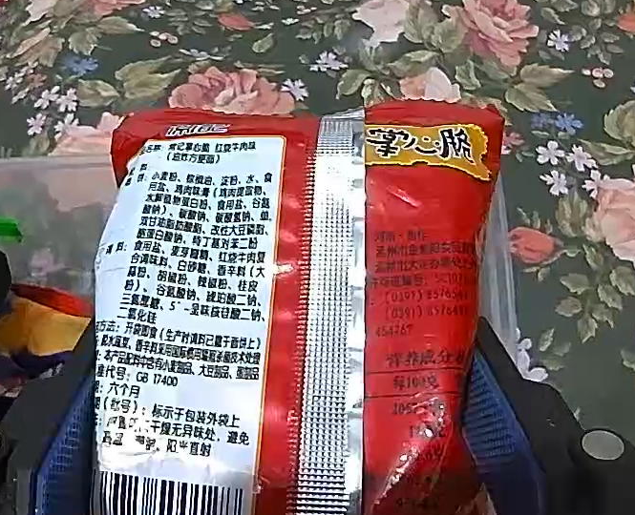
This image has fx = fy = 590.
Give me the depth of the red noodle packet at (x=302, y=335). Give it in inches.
3.9

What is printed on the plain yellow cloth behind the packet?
The cloth is dark green with flowers.

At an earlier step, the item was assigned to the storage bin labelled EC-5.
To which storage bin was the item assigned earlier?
The item was assigned to storage bin EC-5.

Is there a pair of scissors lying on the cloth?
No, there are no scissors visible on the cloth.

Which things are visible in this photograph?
The photograph shows a snack packet with Chinese text, dark gripper jaws with blue inner surfaces, a floral cloth, a translucent container, and some partly visible colourful items at the left edge.

